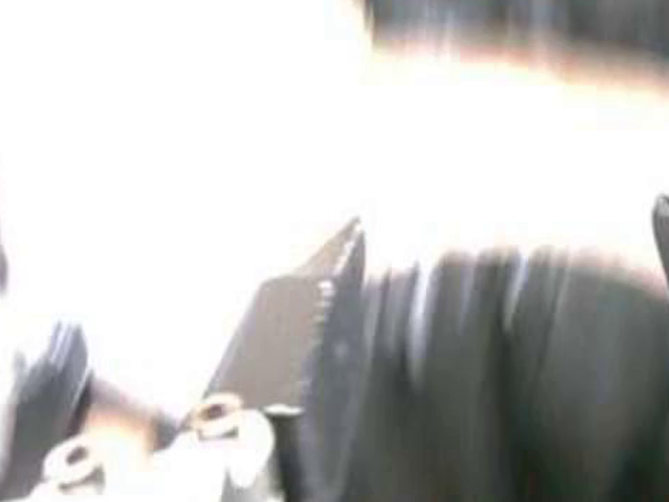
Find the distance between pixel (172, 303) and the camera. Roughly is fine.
around 0.68 meters

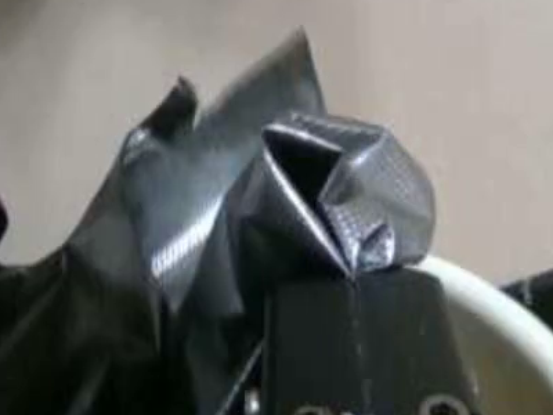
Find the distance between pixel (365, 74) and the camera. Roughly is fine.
around 0.47 meters

